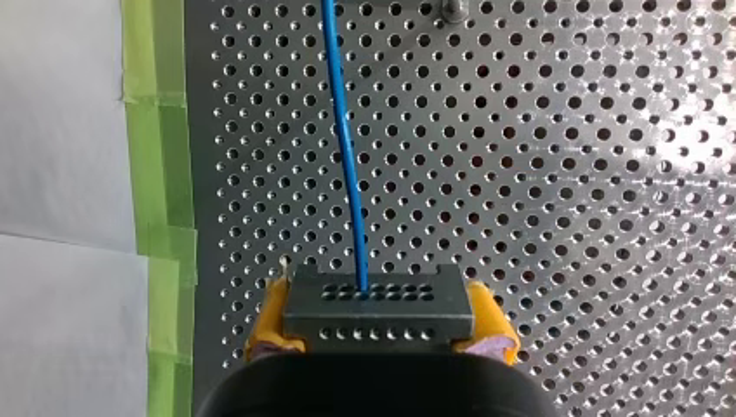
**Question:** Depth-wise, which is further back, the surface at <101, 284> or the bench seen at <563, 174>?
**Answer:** The surface at <101, 284>

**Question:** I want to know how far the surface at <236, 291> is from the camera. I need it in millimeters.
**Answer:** ~413 mm

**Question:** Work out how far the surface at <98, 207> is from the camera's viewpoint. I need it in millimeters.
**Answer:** ~421 mm

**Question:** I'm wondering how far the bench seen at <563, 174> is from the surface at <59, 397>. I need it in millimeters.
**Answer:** ~467 mm

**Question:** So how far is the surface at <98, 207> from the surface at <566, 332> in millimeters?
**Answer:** ~373 mm

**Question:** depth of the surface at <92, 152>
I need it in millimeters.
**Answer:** ~412 mm

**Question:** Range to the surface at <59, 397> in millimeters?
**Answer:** ~473 mm

